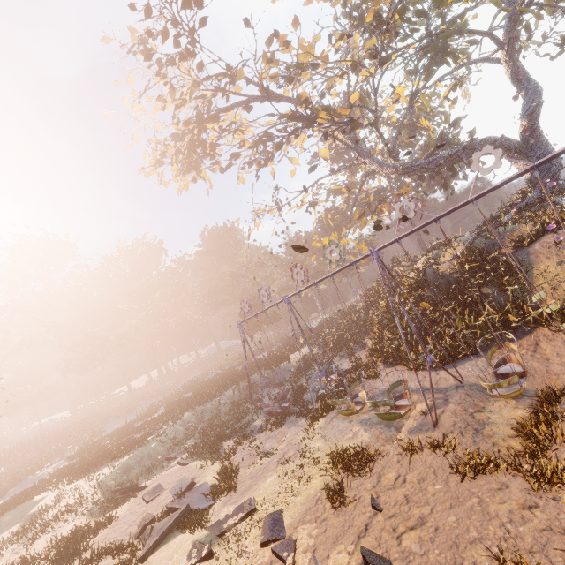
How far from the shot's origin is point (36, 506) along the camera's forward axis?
18.6 meters

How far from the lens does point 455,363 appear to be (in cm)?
1300

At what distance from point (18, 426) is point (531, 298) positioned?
106564mm

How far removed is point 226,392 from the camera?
2606 centimetres

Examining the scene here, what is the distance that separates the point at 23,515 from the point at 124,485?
7661 millimetres

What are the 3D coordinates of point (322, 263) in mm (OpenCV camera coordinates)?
(8349, -3945, 58719)

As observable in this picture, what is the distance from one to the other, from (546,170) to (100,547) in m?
29.5

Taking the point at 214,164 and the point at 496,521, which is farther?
the point at 214,164

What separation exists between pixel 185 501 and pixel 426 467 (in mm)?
9479

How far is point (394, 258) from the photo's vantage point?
1164 inches

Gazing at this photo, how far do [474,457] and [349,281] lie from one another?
5013cm

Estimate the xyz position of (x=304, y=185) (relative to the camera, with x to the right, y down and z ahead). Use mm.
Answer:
(653, -2919, 8531)

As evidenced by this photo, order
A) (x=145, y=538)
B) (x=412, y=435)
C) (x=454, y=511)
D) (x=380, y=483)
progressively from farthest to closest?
(x=145, y=538)
(x=412, y=435)
(x=380, y=483)
(x=454, y=511)

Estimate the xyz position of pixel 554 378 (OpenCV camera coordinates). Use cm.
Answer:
(950, 334, 985)

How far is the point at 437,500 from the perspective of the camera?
6.60 m

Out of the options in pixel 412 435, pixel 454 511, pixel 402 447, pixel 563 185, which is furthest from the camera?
pixel 563 185

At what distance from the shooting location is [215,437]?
1784 centimetres

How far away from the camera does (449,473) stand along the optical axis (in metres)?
6.91

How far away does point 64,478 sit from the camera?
71.7 feet

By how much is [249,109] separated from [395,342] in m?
19.4

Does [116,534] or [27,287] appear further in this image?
[27,287]

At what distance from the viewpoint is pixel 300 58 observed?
59.8 feet

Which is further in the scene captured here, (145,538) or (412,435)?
(145,538)
